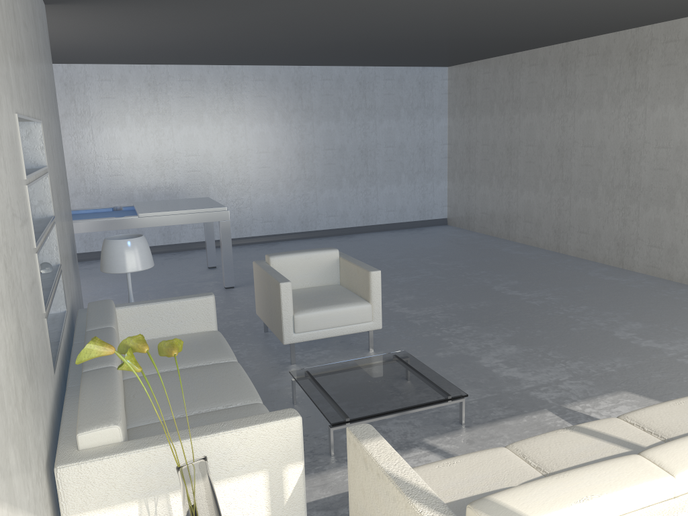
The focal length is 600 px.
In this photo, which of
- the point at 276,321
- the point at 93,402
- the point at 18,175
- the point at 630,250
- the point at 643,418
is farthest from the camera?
the point at 630,250

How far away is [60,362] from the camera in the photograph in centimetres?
261

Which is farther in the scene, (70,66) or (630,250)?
(70,66)

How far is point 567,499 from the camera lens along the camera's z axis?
58.7 inches

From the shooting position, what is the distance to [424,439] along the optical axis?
3.09 metres

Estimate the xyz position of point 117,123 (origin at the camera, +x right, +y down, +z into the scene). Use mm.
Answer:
(-2942, -1739, 7731)

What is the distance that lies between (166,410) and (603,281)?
4827mm

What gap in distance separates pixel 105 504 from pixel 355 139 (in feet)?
24.9

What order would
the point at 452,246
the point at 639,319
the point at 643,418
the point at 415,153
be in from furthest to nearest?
the point at 415,153
the point at 452,246
the point at 639,319
the point at 643,418

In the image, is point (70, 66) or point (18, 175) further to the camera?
point (70, 66)

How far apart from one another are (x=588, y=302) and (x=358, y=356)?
94.0 inches

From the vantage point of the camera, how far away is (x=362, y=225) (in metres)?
9.29

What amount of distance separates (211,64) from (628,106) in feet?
17.0

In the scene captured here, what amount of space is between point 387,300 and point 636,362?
226cm

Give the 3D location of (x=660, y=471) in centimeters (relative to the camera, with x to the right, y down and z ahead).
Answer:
(85, 58, 161)

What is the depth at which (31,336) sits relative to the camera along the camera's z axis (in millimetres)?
1872

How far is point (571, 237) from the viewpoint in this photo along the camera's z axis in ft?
23.7

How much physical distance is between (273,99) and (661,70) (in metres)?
4.87

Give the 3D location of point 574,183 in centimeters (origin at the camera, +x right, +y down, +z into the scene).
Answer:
(274, -89, 706)

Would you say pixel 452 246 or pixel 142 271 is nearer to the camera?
pixel 142 271

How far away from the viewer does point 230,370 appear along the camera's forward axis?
3.10m

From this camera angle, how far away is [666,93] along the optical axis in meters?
5.79

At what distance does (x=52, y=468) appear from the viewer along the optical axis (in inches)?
79.0
